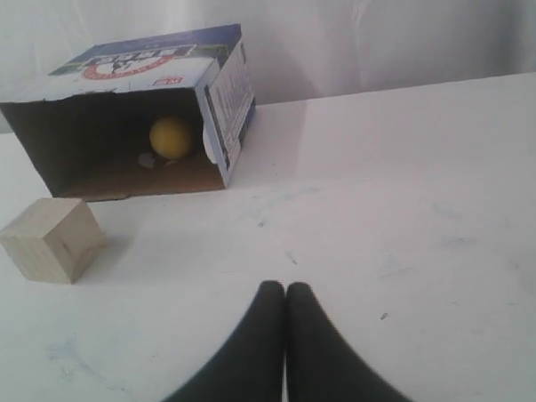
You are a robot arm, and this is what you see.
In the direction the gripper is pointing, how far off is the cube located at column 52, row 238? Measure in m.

0.280m

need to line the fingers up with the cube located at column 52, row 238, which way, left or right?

left

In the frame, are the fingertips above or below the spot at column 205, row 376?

above

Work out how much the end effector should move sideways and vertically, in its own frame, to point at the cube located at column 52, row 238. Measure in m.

left: 0.216m, then down: 0.113m

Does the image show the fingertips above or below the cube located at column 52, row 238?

below

